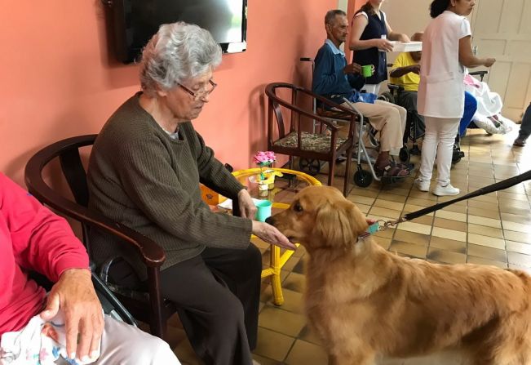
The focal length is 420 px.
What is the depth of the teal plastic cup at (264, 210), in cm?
182.4
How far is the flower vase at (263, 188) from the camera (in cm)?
220.9
